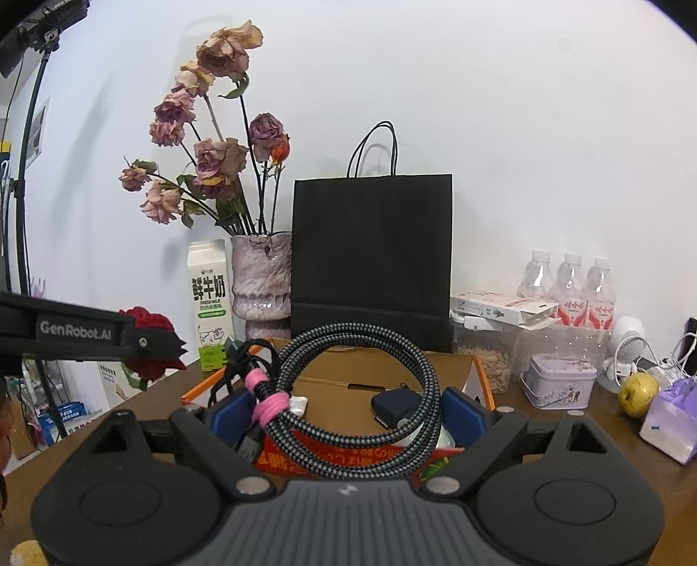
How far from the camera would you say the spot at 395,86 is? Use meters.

It's about 0.484 m away.

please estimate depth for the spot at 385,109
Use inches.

Around 19.8 in.

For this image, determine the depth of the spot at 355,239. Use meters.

It's roughly 0.471 m from the lens.

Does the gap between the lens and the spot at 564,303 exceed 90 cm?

No

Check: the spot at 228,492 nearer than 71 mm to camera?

Yes

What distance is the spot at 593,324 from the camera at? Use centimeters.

43.1 cm or so.

